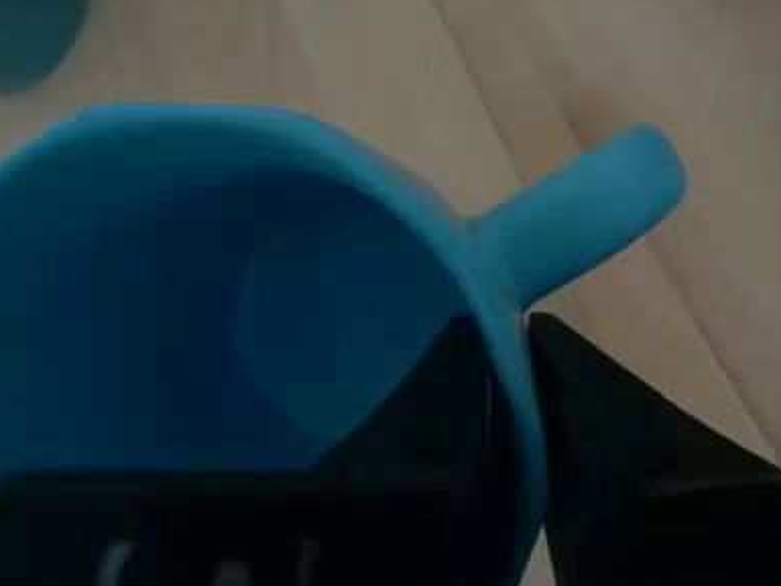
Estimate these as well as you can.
Query: If this photo were rotated 90 degrees counterclockwise, would the blue mug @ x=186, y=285 end up above or below the handle? Return JSON.
Result: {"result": "below"}
Query: Rotate the picture 270 degrees clockwise. Does the blue mug end up above or below the handle? Return JSON.
Result: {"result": "below"}
